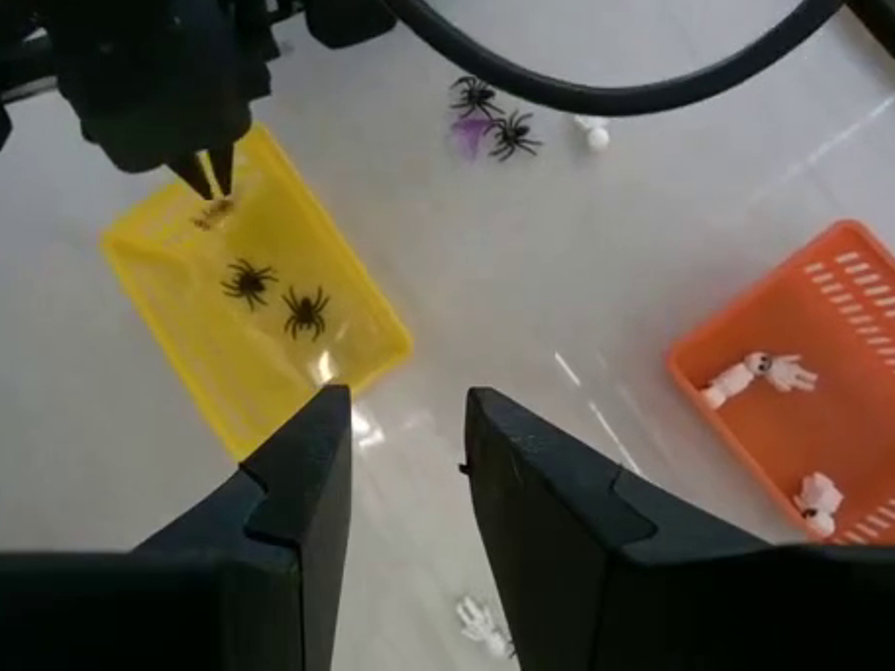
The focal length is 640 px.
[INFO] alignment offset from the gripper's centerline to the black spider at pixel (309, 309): left 4.4 cm and down 7.7 cm
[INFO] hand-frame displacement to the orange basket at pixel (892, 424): right 27.3 cm, down 11.9 cm and forward 20.2 cm
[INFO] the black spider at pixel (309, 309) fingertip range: 28.1 cm
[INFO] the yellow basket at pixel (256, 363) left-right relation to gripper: left
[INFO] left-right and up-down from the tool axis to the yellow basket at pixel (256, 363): left 7.7 cm and down 10.9 cm
